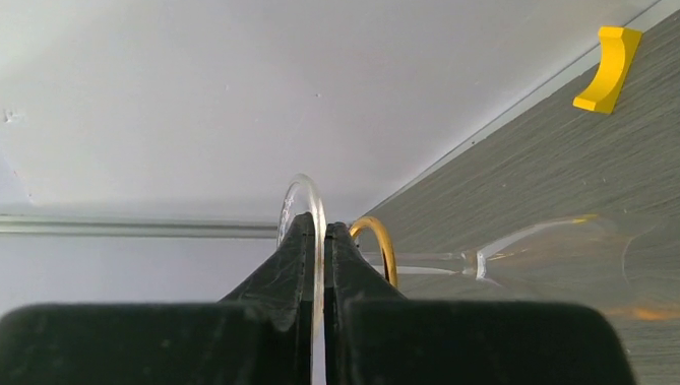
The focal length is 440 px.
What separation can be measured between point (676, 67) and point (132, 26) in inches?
18.20

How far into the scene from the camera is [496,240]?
0.55 m

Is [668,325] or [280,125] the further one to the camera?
[280,125]

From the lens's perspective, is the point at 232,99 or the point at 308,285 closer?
the point at 308,285

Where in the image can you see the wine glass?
(609, 264)

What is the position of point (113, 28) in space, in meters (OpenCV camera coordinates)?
(-0.197, -0.142, 0.372)

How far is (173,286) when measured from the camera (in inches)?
32.64

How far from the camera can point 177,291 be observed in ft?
2.72

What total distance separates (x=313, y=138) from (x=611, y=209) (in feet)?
1.15

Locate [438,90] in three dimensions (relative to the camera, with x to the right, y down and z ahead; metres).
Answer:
(0.114, -0.118, 0.507)

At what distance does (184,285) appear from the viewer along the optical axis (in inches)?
32.99

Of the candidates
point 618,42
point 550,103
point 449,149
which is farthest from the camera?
point 449,149

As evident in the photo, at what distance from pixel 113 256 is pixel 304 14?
640 millimetres

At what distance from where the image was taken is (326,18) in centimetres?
38.4

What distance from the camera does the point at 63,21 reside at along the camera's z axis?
0.36 metres

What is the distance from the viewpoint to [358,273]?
0.10 m

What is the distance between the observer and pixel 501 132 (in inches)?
21.71

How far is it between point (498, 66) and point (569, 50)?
70mm
